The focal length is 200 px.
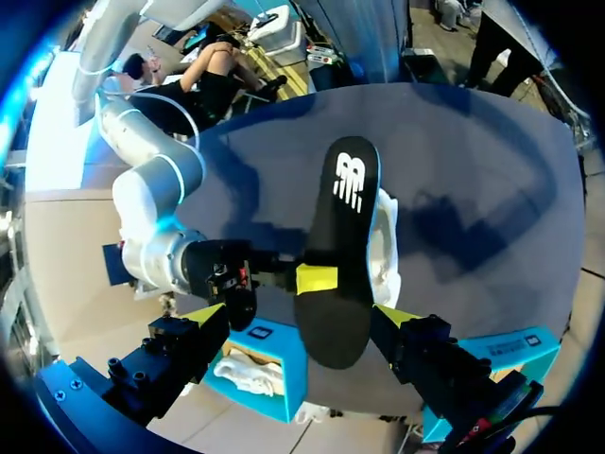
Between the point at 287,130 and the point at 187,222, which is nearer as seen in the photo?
the point at 287,130

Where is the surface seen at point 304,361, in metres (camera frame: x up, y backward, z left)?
(-0.372, -0.485, -0.012)

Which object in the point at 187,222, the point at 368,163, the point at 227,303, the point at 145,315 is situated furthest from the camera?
the point at 145,315

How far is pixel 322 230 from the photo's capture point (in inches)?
7.58

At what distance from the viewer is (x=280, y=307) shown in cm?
52.7

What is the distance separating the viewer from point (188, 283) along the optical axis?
8.93 inches

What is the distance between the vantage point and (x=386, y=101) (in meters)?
0.377

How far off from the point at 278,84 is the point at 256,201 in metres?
1.340

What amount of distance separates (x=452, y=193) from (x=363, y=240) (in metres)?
0.329

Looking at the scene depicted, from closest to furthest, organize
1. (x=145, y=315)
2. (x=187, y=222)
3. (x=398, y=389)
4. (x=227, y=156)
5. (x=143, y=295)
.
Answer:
1. (x=398, y=389)
2. (x=227, y=156)
3. (x=187, y=222)
4. (x=143, y=295)
5. (x=145, y=315)

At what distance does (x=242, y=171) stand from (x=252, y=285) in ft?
1.454

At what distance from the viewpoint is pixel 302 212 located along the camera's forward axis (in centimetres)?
48.5

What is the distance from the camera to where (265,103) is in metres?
1.382

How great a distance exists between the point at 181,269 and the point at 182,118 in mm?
1121

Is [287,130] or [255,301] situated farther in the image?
[287,130]

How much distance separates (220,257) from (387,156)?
0.390 metres

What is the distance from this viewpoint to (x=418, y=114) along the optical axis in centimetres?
34.9

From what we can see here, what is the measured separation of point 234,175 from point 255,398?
0.732 meters

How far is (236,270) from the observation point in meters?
0.195

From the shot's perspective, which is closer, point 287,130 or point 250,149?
point 287,130

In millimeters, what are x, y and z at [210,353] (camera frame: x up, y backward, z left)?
(-61, -79, 45)

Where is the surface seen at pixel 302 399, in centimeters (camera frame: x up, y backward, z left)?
(-54.4, -47.8, -0.7)

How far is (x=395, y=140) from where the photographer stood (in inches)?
15.01
